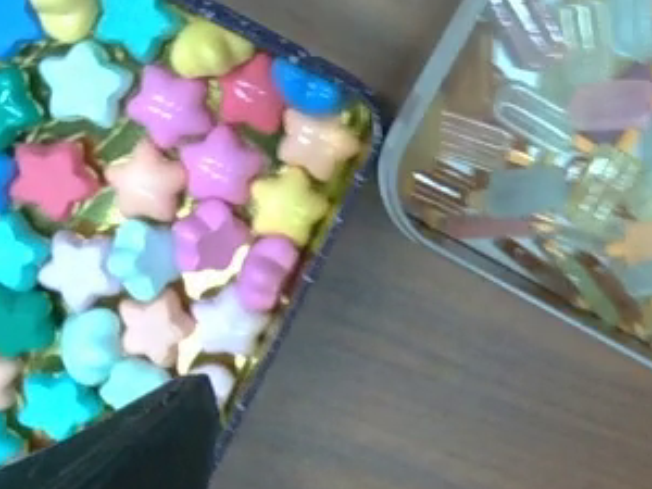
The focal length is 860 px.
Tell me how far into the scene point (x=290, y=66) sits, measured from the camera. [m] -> 0.237 meters
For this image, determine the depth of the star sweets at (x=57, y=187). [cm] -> 25.6 centimeters
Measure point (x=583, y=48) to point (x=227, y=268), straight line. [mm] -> 127 millimeters
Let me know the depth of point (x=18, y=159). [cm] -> 25.6 centimeters
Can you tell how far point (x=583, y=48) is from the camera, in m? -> 0.256 meters
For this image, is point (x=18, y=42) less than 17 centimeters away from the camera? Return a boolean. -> False
